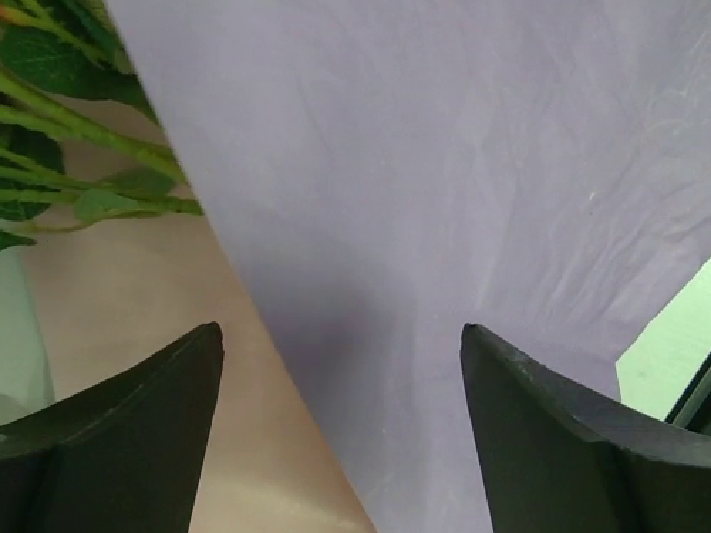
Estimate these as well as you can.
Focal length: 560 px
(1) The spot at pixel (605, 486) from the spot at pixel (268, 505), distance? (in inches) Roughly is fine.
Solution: 10in
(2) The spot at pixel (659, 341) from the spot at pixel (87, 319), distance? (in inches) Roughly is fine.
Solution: 12in
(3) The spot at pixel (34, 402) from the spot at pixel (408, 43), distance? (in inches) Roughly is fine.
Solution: 8in
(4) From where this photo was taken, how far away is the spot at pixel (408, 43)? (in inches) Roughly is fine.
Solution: 9in
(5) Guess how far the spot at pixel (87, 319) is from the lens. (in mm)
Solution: 219mm
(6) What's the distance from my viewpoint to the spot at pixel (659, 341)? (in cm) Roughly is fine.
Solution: 33cm
